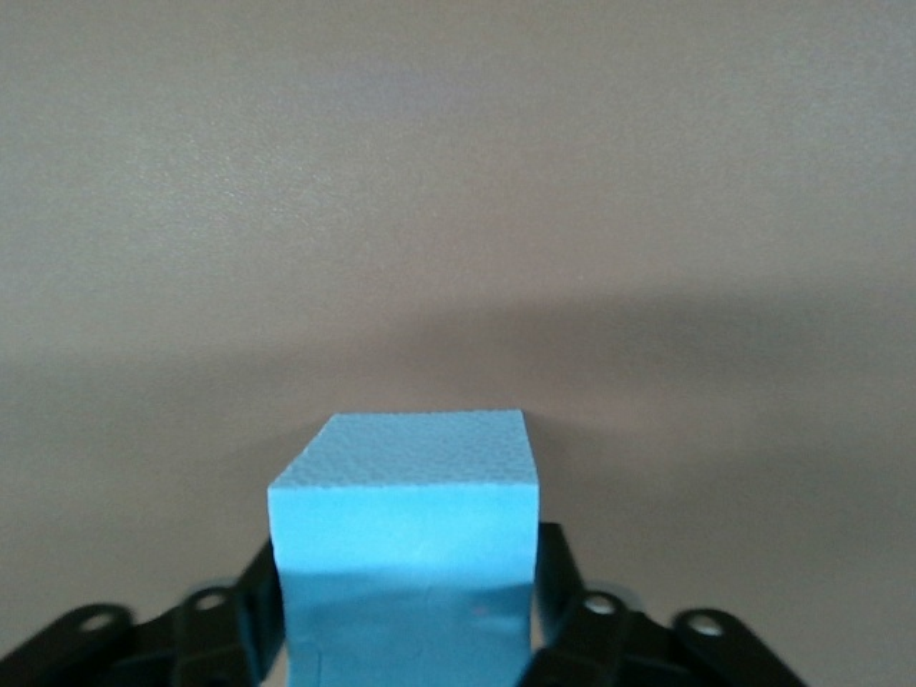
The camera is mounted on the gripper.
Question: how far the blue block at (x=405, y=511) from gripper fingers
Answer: 2.0 inches.

